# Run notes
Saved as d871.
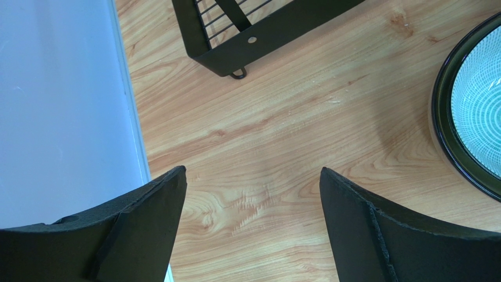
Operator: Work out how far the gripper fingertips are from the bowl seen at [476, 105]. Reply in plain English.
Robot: The distance from the fingertips to the bowl seen at [476, 105] is 15.5 cm.
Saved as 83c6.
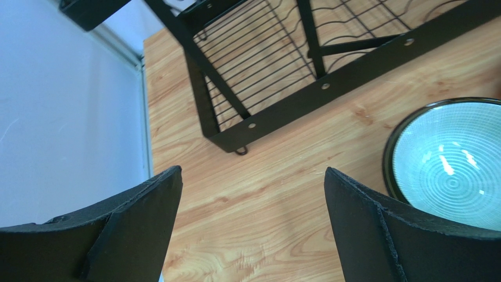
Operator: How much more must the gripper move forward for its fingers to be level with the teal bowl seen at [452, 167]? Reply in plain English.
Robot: In the pointing direction, the distance still to close between the jaws and the teal bowl seen at [452, 167] is 4.6 cm.
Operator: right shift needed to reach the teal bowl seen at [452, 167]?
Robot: yep
